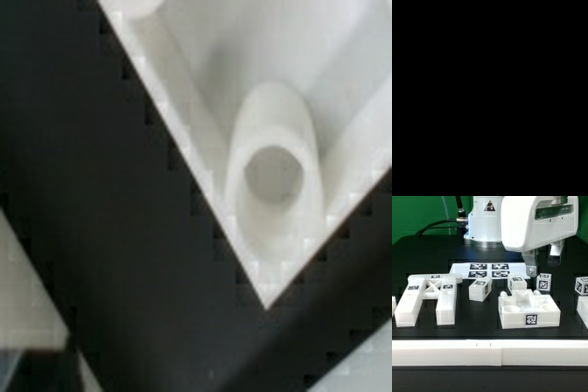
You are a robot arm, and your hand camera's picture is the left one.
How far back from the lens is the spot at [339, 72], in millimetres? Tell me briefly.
The spot at [339, 72] appears at a camera distance of 161 mm.

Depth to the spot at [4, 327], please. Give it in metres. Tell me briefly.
Along the camera's viewing axis, the spot at [4, 327] is 0.187 m out.

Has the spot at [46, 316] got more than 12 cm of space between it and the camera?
yes

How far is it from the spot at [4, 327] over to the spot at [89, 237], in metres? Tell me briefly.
Taking depth into account, the spot at [4, 327] and the spot at [89, 237] are 0.037 m apart.

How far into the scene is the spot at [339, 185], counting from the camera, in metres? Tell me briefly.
The z-distance from the camera to the spot at [339, 185] is 0.150 m.

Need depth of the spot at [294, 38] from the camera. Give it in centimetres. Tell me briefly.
The estimated depth of the spot at [294, 38] from the camera is 16.0 cm.

